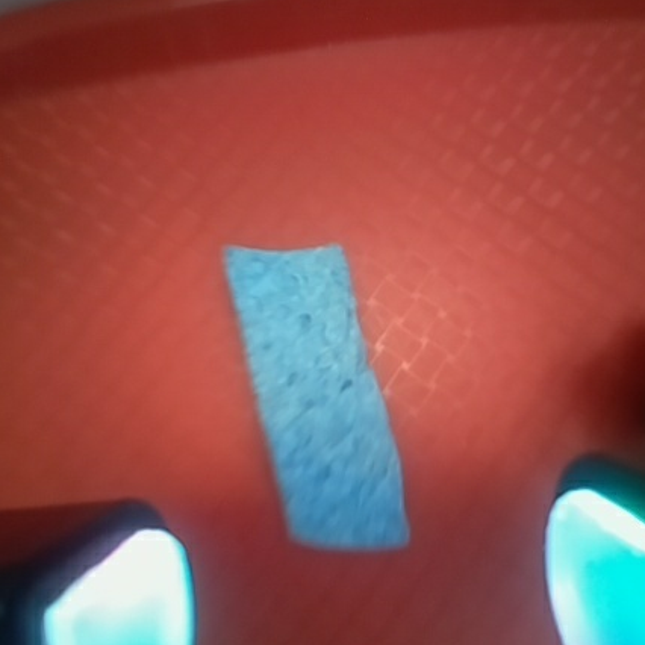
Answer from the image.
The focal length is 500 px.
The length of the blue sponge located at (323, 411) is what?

About 6.6 cm.

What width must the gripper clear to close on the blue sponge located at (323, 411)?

About 2.5 cm.

